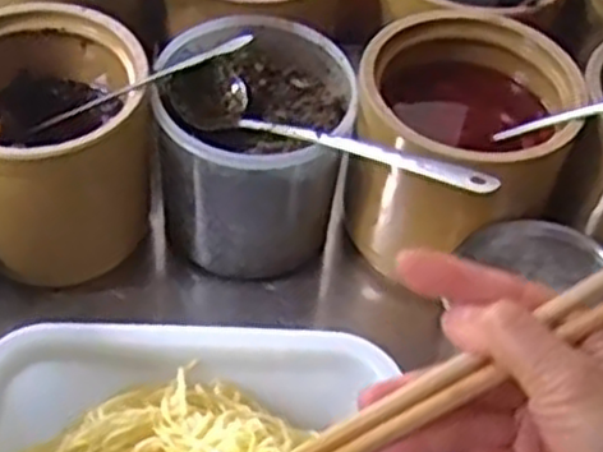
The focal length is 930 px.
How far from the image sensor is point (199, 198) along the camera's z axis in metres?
0.708

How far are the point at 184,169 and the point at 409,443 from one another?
404 mm

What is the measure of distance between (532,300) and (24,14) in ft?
1.617

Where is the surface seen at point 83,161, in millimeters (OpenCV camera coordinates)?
(-146, -43, 619)

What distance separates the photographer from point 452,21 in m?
0.732

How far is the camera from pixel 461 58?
757 mm

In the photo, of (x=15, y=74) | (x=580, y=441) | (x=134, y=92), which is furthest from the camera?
(x=15, y=74)

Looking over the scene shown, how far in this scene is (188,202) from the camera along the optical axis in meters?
0.719

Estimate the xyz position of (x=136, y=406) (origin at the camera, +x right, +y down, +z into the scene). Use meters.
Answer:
(-0.102, 0.112, 0.574)

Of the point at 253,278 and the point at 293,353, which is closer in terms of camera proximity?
the point at 293,353

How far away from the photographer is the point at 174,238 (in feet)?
2.541

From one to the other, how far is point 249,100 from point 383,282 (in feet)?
0.627

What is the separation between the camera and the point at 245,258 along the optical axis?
725 mm

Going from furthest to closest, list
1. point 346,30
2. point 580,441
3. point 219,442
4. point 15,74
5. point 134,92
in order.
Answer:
point 346,30, point 15,74, point 134,92, point 219,442, point 580,441

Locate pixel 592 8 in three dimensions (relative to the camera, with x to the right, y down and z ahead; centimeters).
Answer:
(24.0, -18.0, 78.7)

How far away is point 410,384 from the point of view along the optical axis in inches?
13.15

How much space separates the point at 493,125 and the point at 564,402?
497 mm

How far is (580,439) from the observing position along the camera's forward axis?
1.025 ft

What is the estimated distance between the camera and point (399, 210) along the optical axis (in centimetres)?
73.5

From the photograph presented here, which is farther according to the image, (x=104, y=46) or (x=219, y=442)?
(x=104, y=46)

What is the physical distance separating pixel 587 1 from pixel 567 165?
0.170 meters

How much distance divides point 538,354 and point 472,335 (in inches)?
0.93

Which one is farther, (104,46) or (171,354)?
(104,46)
